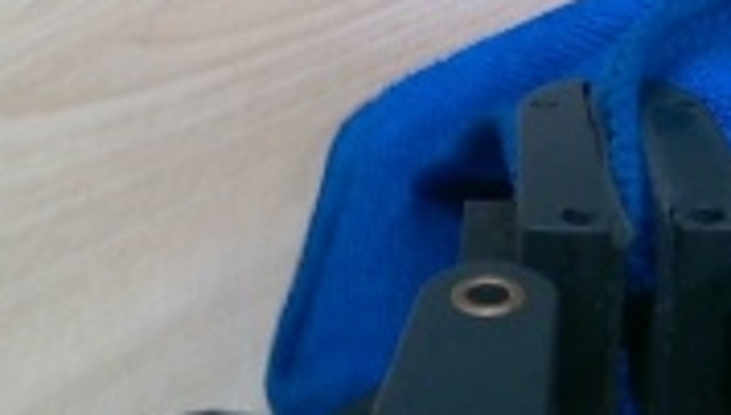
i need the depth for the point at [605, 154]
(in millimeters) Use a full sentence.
The point at [605, 154] sits 96 mm from the camera.
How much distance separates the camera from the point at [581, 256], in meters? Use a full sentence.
In camera coordinates, the point at [581, 256] has a depth of 0.080 m.
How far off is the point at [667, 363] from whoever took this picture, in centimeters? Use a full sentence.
The distance between the lens and the point at [667, 363] is 7.9 cm.
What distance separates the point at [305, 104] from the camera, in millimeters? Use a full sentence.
Seen from the camera, the point at [305, 104] lies at a depth of 181 mm.
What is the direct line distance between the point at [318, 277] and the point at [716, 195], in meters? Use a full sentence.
From the point at [318, 277] to the point at [716, 195] it is 0.082 m.
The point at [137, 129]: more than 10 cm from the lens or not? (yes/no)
Yes.
